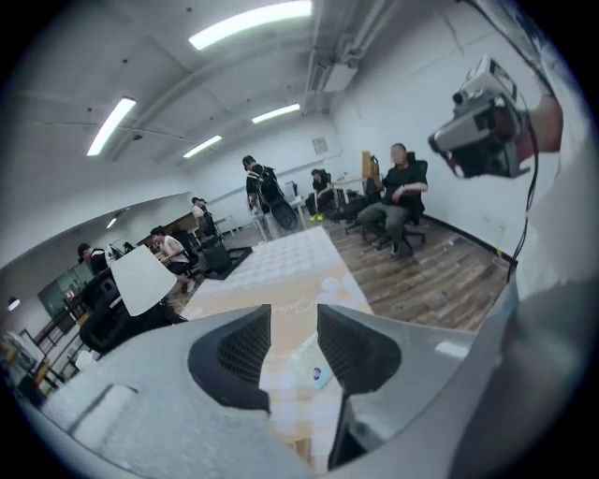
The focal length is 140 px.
The distance from the camera to the spot at 357,294 is 0.39 m.
The distance from the camera to the spot at 178,177 is 3.77 m.
The distance from the camera to the spot at 275,339 is 0.34 m.
The distance from the camera to the spot at 325,164 is 4.74 m.
The distance from the camera to the spot at 282,142 is 4.30 m.
The distance from the camera to the spot at 301,368 is 0.25 m.
The straight-line distance between the spot at 266,111 and the spot at 357,294 is 4.90 m.
